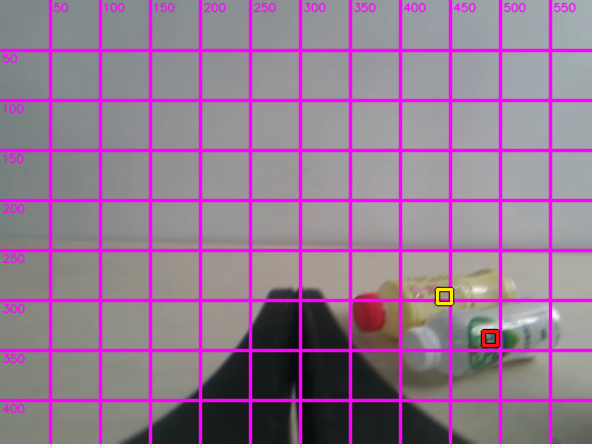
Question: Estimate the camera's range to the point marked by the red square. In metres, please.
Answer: About 0.45 m.

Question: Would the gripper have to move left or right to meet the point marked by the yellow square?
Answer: Right.

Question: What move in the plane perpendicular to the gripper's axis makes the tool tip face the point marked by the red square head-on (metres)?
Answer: 0.19 m right, 0.21 m down.

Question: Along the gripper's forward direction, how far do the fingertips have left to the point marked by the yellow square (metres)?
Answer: About 0.34 m.

